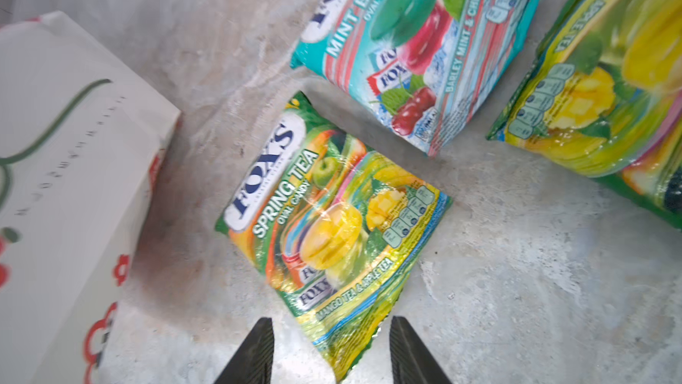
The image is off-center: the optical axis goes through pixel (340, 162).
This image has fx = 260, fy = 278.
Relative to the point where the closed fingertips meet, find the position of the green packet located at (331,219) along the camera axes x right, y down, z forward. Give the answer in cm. (0.2, -2.6, 9.2)
